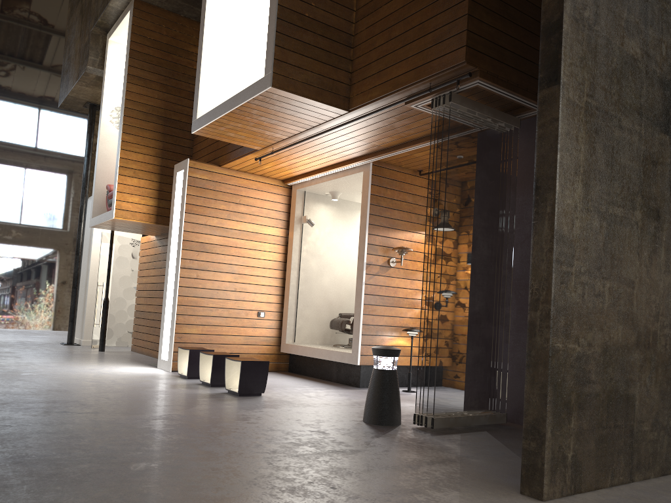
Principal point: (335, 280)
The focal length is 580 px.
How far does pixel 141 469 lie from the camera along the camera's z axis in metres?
3.25

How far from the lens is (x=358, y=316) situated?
766 cm

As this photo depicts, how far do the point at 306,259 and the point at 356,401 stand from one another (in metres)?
3.35

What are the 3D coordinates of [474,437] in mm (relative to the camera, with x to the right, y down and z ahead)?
(1161, 1313, 4862)

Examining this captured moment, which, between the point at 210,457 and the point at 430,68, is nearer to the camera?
the point at 210,457

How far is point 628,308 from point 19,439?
4.00 meters

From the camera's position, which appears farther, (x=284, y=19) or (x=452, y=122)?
(x=284, y=19)

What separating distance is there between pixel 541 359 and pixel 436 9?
11.1 feet

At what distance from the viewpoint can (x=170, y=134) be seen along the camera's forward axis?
947 centimetres

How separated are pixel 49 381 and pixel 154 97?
16.3 ft

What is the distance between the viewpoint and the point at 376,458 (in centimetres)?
387

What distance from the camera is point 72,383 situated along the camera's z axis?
6456mm

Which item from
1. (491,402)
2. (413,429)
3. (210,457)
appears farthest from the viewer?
(491,402)

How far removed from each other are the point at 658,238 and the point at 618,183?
1.95ft

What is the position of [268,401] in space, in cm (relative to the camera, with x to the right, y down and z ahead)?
(-70, 127, 606)

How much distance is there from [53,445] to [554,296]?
3.17 meters

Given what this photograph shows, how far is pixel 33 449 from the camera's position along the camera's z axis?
353 cm

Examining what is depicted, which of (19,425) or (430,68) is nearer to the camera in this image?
(19,425)

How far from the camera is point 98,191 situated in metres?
10.2

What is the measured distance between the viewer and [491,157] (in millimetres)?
5460

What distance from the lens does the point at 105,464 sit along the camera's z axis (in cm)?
332

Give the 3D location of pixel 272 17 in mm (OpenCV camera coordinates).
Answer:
(-610, -2541, 5600)

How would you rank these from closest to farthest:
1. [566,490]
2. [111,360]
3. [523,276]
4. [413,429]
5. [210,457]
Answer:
[566,490] < [210,457] < [413,429] < [523,276] < [111,360]
